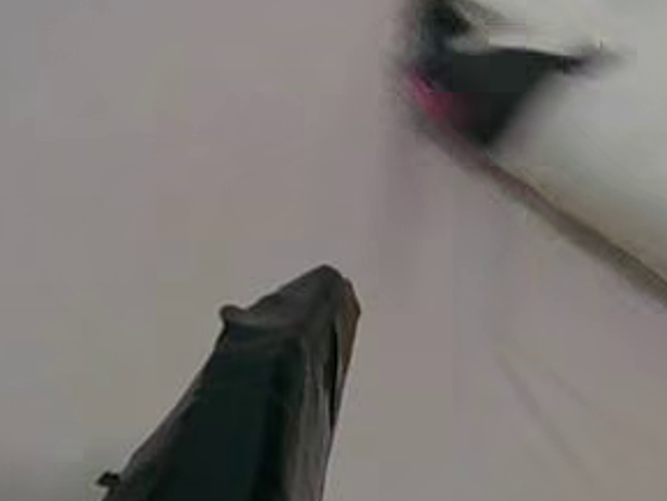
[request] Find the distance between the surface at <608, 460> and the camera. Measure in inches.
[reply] roughly 15.8in
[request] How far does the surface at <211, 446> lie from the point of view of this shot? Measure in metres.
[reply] roughly 0.074m
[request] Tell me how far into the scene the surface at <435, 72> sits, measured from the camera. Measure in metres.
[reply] roughly 0.503m
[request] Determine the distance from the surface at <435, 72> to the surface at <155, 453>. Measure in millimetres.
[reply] roughly 446mm
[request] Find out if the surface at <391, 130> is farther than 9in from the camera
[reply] yes
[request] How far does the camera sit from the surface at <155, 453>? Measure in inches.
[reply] roughly 3.0in
